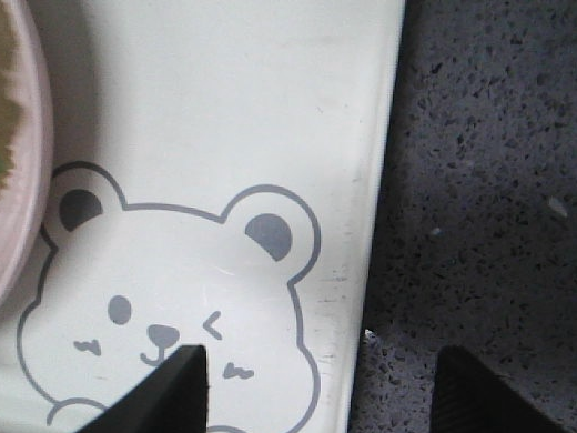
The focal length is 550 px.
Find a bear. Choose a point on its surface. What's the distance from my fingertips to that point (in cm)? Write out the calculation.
Where the fingertips would meet: pixel (322, 385), depth ≈ 12.0 cm
Bear: pixel (140, 280), depth ≈ 19.7 cm
Forward = object depth - fingertip depth = 19.7 - 12.0 = 7.7 cm
Right of the fingertips ≈ -6.5 cm
Down from the fingertips ≈ -1.8 cm
Total distance = √(forward² + right² + down²) = √(7.7² + (-6.5)² + (-1.8)²) = 10.2 cm
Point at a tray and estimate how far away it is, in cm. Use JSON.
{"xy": [221, 124], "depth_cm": 18.2}
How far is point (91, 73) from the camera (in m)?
0.19
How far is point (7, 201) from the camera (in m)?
0.19
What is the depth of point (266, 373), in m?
0.19
